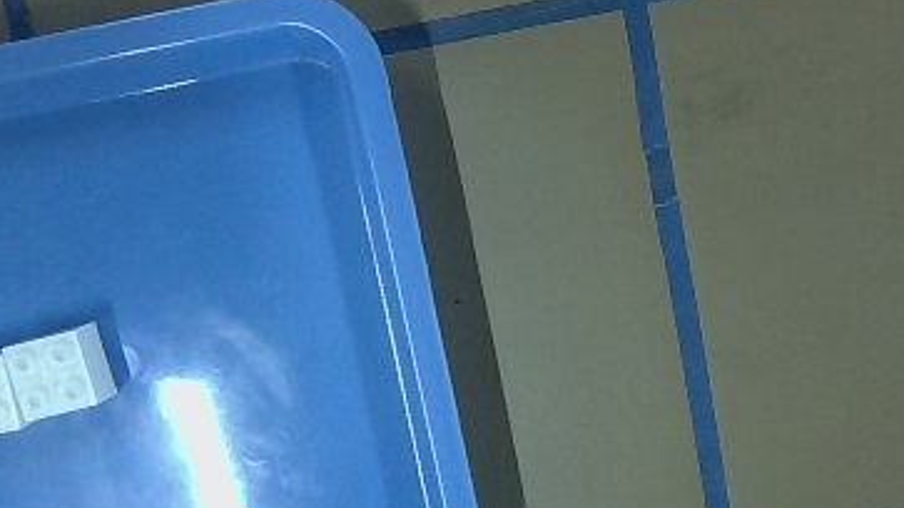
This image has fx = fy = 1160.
Operator: Relative to the white block at (61, 374), is the camera's pointing error a leftward one?
(1) yes
(2) no
Robot: 2
Operator: If you kept only the pixel columns with index above width / 2, would the part of the blue tray at (183, 178) still be visible?
(1) yes
(2) no
Robot: 2
